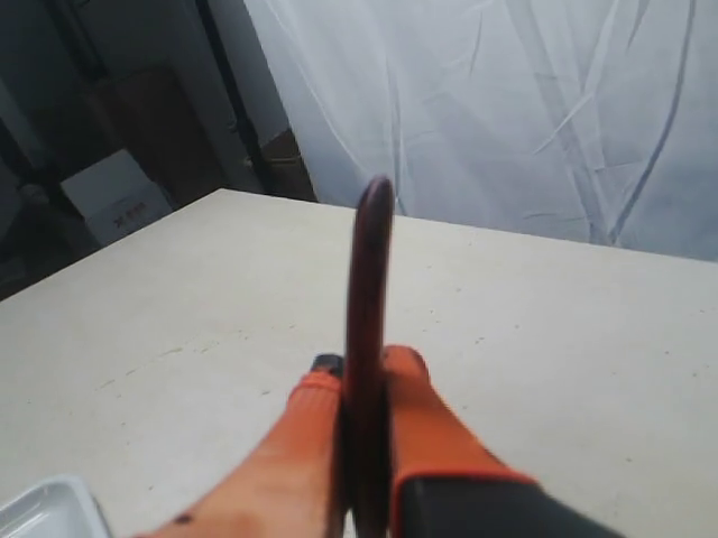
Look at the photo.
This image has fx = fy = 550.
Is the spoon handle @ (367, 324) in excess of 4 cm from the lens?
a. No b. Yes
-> b.
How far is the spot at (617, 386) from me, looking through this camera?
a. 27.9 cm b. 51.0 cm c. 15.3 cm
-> a.
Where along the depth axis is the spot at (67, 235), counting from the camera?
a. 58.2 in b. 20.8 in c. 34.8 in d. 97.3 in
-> a.
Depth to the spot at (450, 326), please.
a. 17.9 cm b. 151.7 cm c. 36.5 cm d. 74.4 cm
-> c.
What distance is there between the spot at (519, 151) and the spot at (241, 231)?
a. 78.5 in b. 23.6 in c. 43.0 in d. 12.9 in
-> d.
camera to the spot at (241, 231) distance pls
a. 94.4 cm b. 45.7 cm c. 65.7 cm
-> c.
